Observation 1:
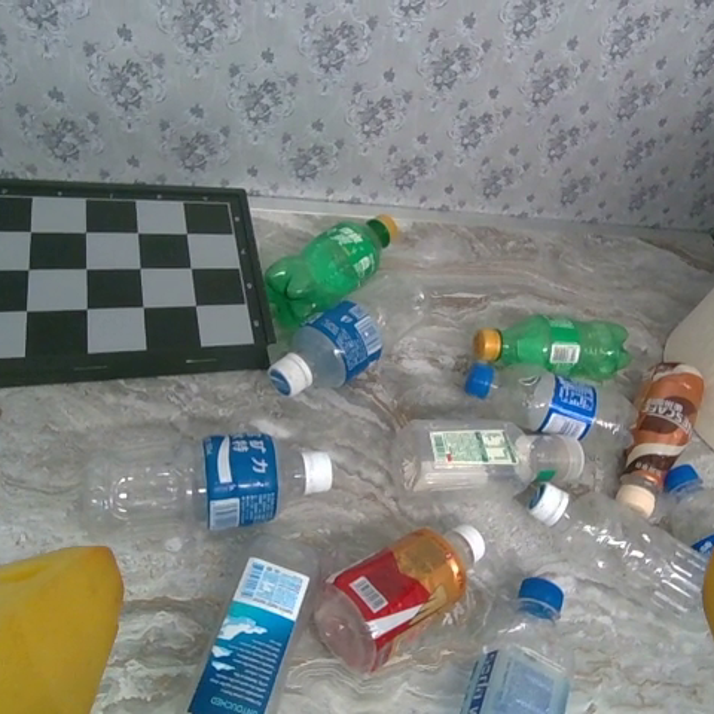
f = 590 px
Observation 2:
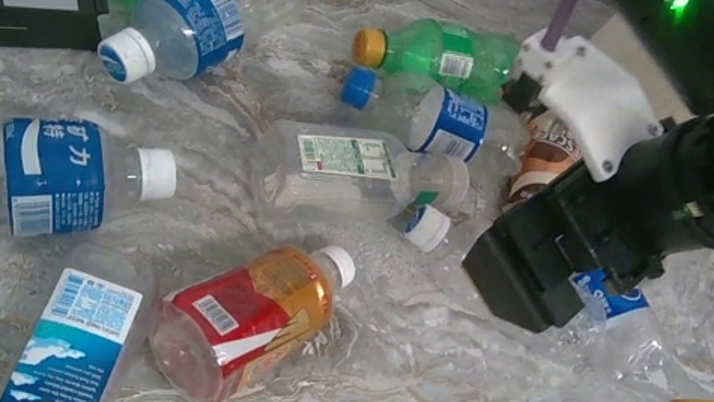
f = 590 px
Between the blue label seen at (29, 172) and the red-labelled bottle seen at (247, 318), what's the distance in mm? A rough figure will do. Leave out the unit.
132
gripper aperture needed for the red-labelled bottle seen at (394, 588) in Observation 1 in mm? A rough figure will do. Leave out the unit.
57
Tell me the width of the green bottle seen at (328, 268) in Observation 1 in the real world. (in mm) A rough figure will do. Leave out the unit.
61
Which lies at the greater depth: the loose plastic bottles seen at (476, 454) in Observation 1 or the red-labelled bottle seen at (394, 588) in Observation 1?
loose plastic bottles
